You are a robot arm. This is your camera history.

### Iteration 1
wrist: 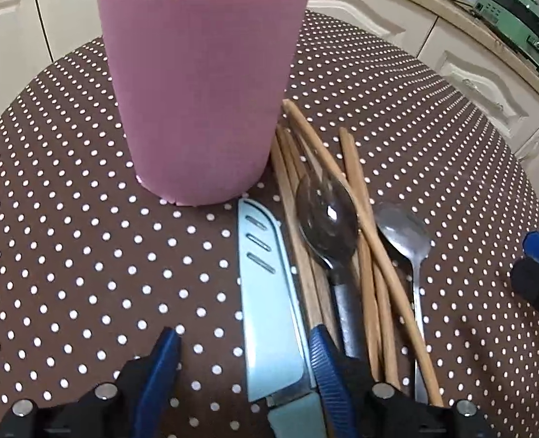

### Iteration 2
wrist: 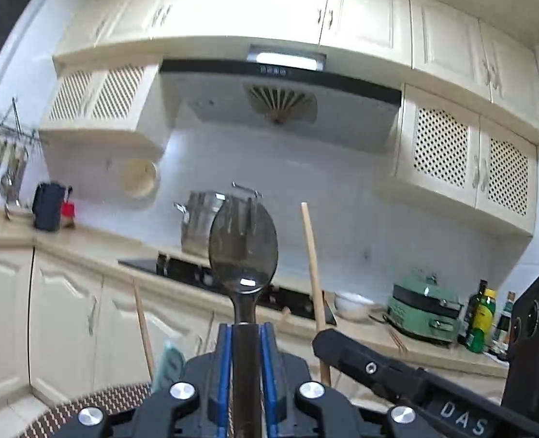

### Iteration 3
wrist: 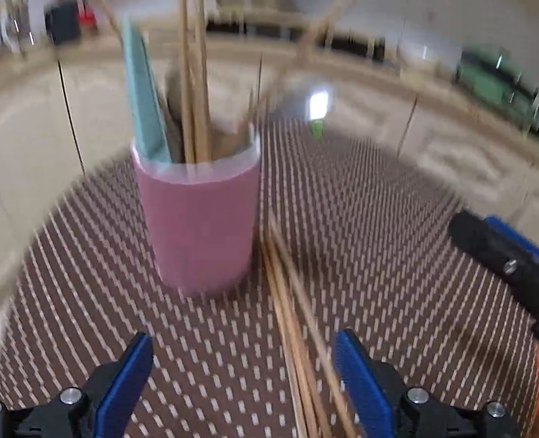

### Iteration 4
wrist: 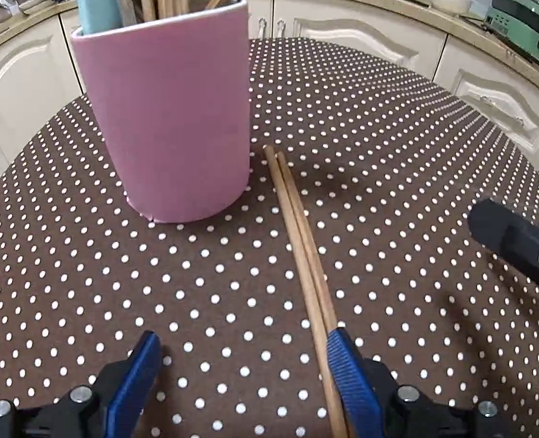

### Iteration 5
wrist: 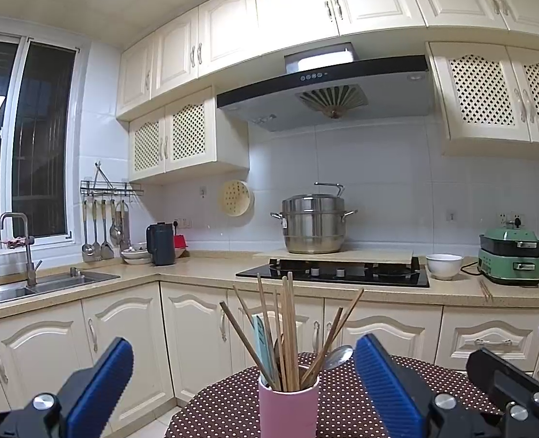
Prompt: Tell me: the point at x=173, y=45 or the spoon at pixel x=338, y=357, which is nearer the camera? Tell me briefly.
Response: The spoon at pixel x=338, y=357 is closest.

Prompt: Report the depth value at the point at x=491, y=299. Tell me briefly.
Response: Close to 68.6 centimetres.

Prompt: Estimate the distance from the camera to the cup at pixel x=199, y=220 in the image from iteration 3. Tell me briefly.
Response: It's about 16.7 centimetres away.

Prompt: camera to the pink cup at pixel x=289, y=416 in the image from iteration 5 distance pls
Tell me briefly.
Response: It's about 30.3 centimetres away.

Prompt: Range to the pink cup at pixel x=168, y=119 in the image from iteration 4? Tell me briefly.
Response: I'd say 10.7 centimetres.

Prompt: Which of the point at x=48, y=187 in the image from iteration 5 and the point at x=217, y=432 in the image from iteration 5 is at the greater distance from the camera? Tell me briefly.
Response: Farther: the point at x=48, y=187 in the image from iteration 5

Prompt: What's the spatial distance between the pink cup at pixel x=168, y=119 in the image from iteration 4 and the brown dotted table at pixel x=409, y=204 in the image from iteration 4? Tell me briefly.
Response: Somewhere around 14.2 centimetres.

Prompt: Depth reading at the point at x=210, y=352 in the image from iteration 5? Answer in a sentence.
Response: The camera is 116.8 centimetres from the point at x=210, y=352 in the image from iteration 5.

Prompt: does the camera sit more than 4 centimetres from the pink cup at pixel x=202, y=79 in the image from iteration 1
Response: yes

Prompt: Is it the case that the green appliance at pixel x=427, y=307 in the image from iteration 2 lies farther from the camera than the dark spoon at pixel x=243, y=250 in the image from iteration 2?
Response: yes

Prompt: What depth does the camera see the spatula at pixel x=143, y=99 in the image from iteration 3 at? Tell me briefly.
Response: Its depth is about 16.0 centimetres.

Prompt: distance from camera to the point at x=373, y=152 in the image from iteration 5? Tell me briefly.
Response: Estimated at 140.6 centimetres.

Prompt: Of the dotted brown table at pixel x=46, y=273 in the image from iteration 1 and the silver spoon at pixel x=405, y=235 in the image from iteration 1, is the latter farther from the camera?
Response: yes

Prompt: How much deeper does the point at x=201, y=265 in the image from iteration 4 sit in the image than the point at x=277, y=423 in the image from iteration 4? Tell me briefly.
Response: Roughly 4.1 centimetres farther from the camera.

